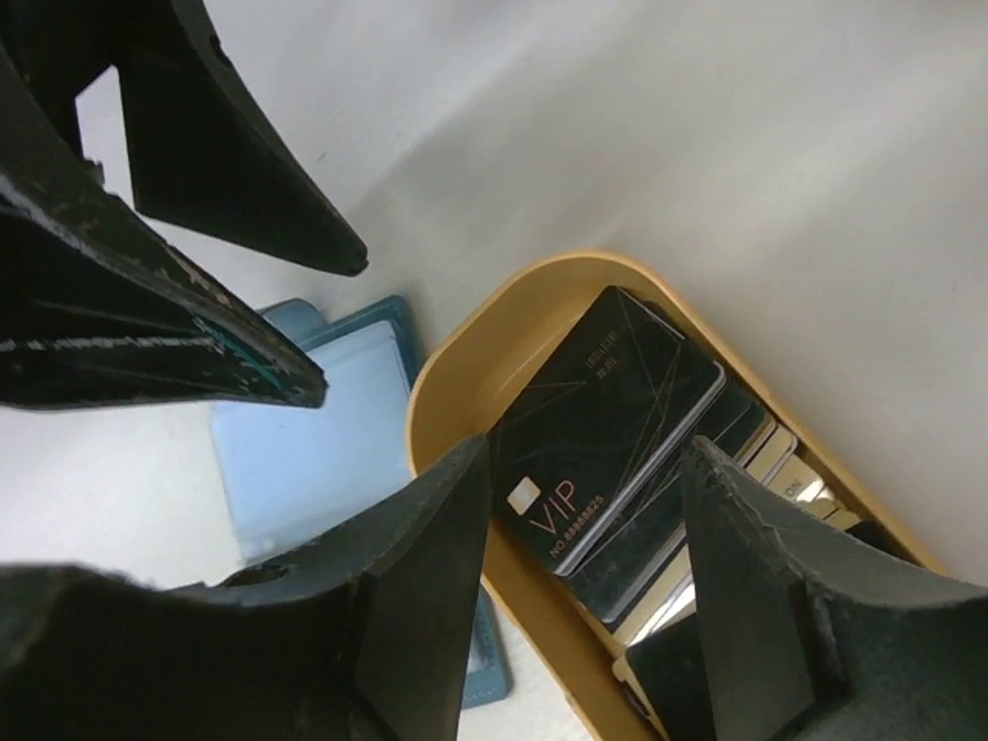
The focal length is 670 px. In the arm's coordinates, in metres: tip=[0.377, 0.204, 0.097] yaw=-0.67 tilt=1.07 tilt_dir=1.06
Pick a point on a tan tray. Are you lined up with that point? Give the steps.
Tan tray: at (477, 371)
Spot straight below the gripper: (644, 458)
Error right in the image ≈ -0.058 m
Error up in the image ≈ 0.030 m
Image right, in the arm's axes = (cos(yaw), sin(yaw)) = (cos(-0.67), sin(-0.67)) = (0.784, -0.621)
Image up, in the arm's axes = (-sin(yaw), cos(yaw)) = (0.621, 0.784)
Move = error right × image right + error up × image up = -0.058 × (0.784, -0.621) + 0.030 × (0.621, 0.784) = (-0.027, 0.060) m
Target = tip + move = (0.377, 0.204) + (-0.027, 0.060) = (0.350, 0.264) m
Length of the move = √((-0.027)² + 0.060²) = 0.066 m
Lined up (within 0.02 m)? 0.066 ≥ 0.02, so no
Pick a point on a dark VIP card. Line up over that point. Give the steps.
Dark VIP card: at (629, 382)
Spot straight below the gripper: (644, 458)
Error right in the image ≈ -0.006 m
Error up in the image ≈ 0.025 m
Image right, in the arm's axes = (cos(yaw), sin(yaw)) = (cos(-0.67), sin(-0.67)) = (0.784, -0.621)
Image up, in the arm's axes = (-sin(yaw), cos(yaw)) = (0.621, 0.784)
Move = error right × image right + error up × image up = -0.006 × (0.784, -0.621) + 0.025 × (0.621, 0.784) = (0.011, 0.023) m
Target = tip + move = (0.377, 0.204) + (0.011, 0.023) = (0.388, 0.227) m
Length of the move = √(0.011² + 0.023²) = 0.025 m
Lined up to begin with (within 0.02 m)? 0.025 ≥ 0.02, so no
